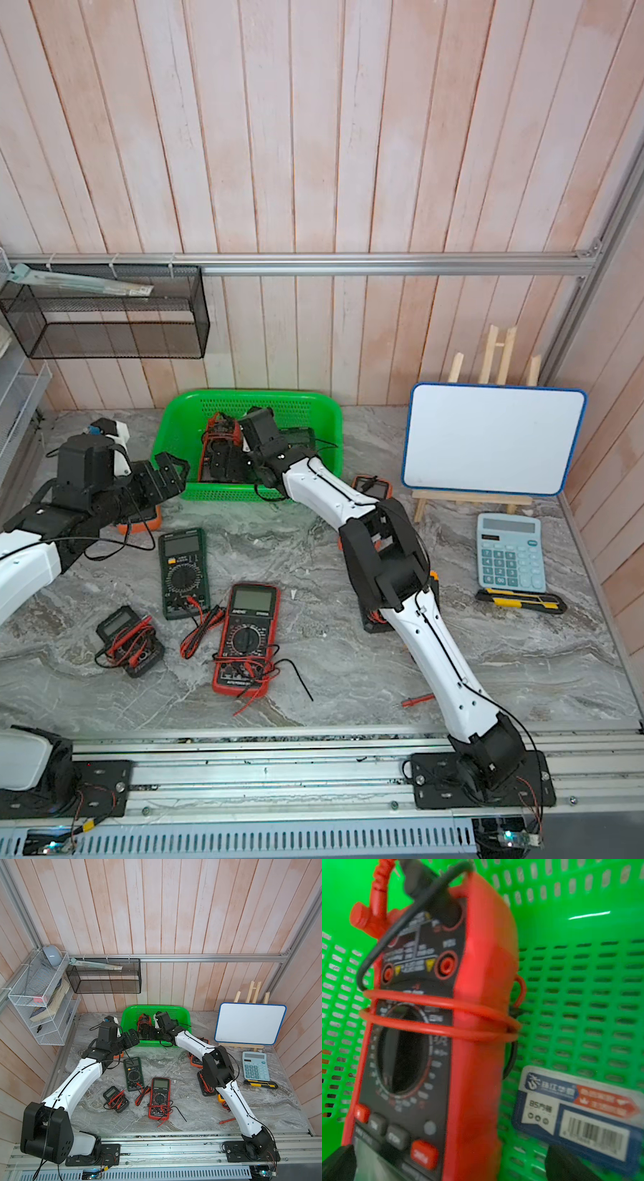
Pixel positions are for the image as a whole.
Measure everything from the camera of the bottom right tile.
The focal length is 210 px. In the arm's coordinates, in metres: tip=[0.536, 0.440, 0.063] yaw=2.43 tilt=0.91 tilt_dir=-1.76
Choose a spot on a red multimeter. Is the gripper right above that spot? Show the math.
Red multimeter: at (411, 1038)
Spot straight below the gripper: (453, 1158)
Error right in the picture: about -0.004 m
Error up in the picture: about 0.047 m
Picture right, in the arm's axes = (cos(yaw), sin(yaw)) = (cos(2.43), sin(2.43)) = (-0.757, 0.653)
Picture up, in the arm's axes = (-sin(yaw), cos(yaw)) = (-0.653, -0.757)
Move = error right * picture right + error up * picture up = -0.004 * (-0.757, 0.653) + 0.047 * (-0.653, -0.757) = (-0.028, -0.038) m
Goal = tip + move = (0.536, 0.440) + (-0.028, -0.038) = (0.508, 0.402) m
Length of the move = sqrt((-0.028)^2 + (-0.038)^2) = 0.047 m
Lined up (within 0.02 m)? 0.047 >= 0.02, so no
